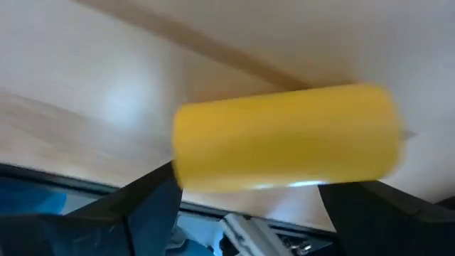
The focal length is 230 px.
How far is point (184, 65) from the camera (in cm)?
7.7
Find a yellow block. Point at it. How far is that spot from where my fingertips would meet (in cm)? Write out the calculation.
Where the fingertips would meet: pixel (252, 169), depth ≈ 10.9 cm
Yellow block: pixel (285, 139), depth ≈ 7.0 cm
Forward = object depth - fingertip depth = 7.0 - 10.9 = -3.9 cm
Right of the fingertips ≈ 0.6 cm
Down from the fingertips ≈ -1.6 cm
Total distance = sqrt(forward^2 + right^2 + down^2) = sqrt((-3.9)^2 + 0.6^2 + (-1.6)^2) = 4.3 cm
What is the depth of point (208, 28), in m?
0.068
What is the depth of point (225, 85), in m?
0.083
